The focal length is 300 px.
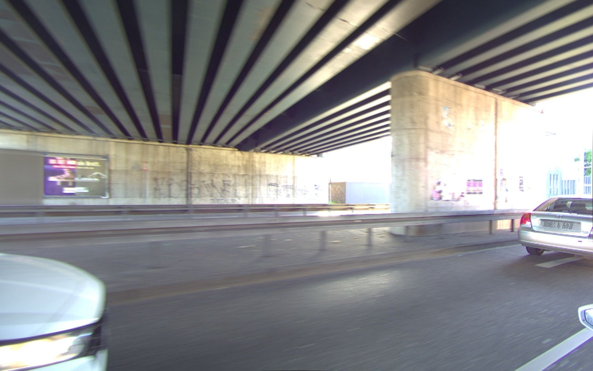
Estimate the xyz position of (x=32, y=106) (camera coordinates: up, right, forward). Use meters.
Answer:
(4.10, -14.05, 16.04)

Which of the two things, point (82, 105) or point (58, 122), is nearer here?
point (82, 105)

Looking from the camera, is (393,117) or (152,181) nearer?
(393,117)

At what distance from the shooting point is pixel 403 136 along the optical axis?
9.01 meters

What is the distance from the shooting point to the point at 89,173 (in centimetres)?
2098

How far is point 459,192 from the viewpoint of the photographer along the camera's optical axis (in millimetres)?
9943

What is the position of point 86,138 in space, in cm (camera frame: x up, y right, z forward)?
(327, -1459, 2093)

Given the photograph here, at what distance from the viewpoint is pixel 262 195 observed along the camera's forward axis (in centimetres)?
2770

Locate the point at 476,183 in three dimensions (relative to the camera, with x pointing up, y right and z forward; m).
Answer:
(0.15, 6.11, 10.46)

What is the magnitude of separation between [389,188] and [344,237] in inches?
98.3

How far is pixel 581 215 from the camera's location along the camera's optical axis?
5.89 m

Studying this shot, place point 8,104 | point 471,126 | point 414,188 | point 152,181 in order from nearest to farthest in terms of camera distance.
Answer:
point 414,188 → point 471,126 → point 8,104 → point 152,181

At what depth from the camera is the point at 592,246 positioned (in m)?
5.68

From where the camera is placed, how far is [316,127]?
20749mm

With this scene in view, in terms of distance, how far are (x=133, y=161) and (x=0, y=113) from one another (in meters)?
7.41

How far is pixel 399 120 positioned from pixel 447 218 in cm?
303

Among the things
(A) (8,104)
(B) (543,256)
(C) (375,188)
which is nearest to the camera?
(B) (543,256)

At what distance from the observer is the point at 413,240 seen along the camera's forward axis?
760cm

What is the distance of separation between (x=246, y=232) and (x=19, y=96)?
53.6ft

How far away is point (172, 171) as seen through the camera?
2381 cm

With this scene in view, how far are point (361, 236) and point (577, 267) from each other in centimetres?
434

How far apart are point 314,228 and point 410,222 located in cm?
282
